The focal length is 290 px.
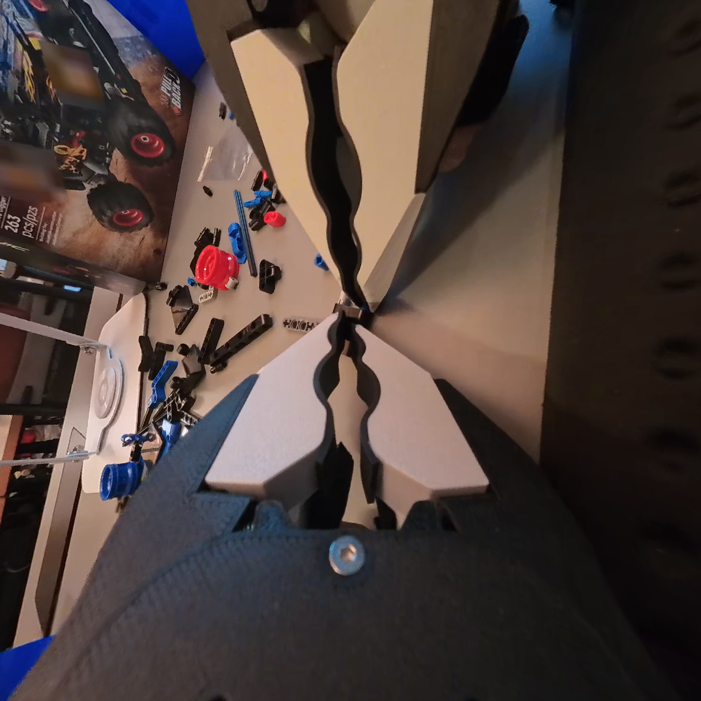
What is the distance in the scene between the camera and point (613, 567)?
0.231 ft

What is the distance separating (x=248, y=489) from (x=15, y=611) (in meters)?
2.217

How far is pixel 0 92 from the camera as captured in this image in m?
0.234

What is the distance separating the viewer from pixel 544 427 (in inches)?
3.57

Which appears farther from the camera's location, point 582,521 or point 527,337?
point 527,337

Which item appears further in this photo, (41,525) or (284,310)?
(41,525)

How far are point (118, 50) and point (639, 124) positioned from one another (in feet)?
1.479

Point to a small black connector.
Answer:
(351, 311)

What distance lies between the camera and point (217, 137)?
0.301 metres

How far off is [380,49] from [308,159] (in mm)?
37

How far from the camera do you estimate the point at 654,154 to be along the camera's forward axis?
0.078m

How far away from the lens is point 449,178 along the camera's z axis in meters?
0.135

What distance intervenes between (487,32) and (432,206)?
0.076 m

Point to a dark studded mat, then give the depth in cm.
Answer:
(625, 341), 7.6 cm

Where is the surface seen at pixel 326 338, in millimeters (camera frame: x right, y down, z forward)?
(-9, -5, 113)

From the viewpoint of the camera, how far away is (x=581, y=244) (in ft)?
0.293

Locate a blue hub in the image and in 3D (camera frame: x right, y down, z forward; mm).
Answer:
(117, 482), at (-204, 116, 258)

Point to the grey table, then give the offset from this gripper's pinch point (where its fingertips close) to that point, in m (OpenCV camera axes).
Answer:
[474, 303], offset (0.050, -0.003, -0.033)

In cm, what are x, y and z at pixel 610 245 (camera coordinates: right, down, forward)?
(7.2, -2.9, 8.2)

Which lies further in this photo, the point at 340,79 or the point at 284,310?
the point at 284,310

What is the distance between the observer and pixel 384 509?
0.127 meters
